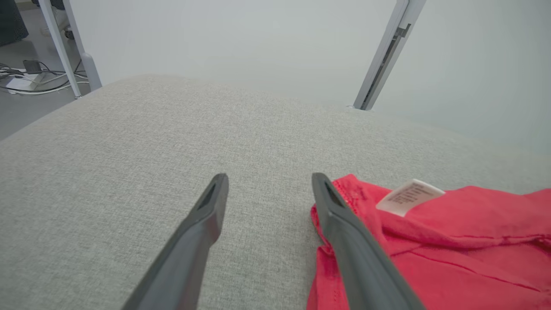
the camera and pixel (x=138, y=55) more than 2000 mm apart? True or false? false
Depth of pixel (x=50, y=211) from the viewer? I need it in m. 0.159 m
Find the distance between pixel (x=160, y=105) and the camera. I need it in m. 0.302 m
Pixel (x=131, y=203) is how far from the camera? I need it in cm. 17.3 cm
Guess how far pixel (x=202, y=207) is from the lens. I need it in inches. 3.3 in
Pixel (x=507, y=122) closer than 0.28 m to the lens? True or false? false
